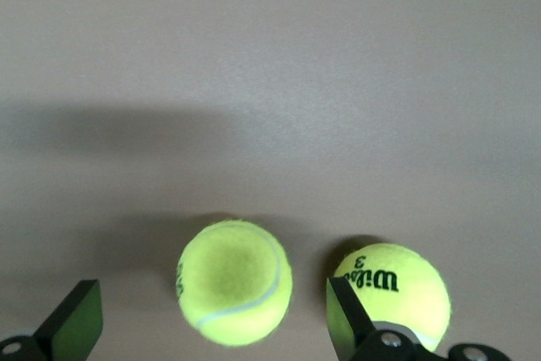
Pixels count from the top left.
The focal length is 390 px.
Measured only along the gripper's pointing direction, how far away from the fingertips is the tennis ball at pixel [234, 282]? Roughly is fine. 0.03 metres.
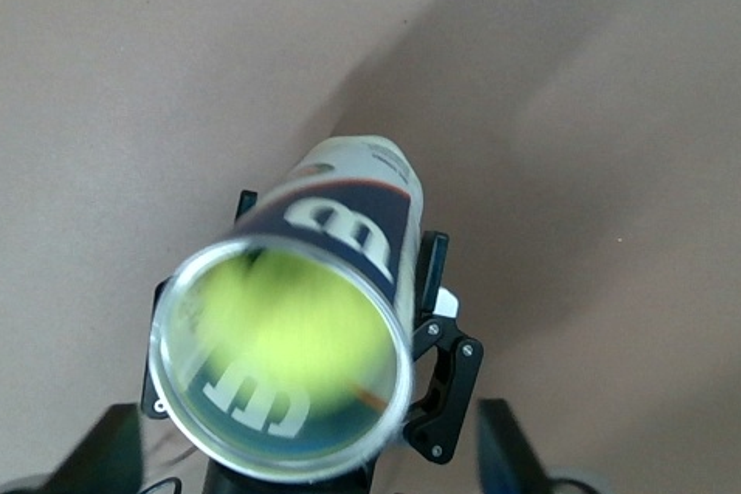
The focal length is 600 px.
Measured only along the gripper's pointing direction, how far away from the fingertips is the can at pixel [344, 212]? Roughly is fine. 0.03 metres.
